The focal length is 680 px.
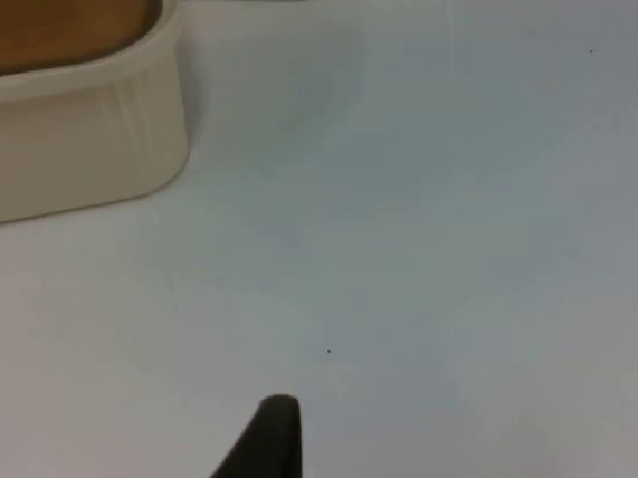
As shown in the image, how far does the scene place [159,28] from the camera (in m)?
0.444

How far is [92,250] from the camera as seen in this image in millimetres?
497

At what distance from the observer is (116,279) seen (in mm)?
480

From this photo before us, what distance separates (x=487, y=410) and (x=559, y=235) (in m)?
0.158

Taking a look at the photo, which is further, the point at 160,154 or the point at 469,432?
the point at 160,154

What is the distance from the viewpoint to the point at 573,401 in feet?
1.341

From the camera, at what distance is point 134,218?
51.8cm

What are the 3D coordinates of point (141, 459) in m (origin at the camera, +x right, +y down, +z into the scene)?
(-0.102, 0.127, 0.392)

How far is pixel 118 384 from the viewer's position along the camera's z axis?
16.72 inches

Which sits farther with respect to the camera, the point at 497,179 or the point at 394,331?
the point at 497,179

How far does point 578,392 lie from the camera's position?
1.354ft

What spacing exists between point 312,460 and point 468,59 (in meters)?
0.414

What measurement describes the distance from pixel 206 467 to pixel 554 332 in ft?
0.770

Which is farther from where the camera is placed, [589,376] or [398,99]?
[398,99]

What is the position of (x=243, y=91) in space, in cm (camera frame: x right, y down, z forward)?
(-6.8, -13.3, 61.9)

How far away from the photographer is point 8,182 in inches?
19.00

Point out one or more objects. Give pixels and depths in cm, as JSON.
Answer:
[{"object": "box", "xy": [74, 140], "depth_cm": 46.6}]

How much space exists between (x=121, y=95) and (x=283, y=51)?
24.5 centimetres
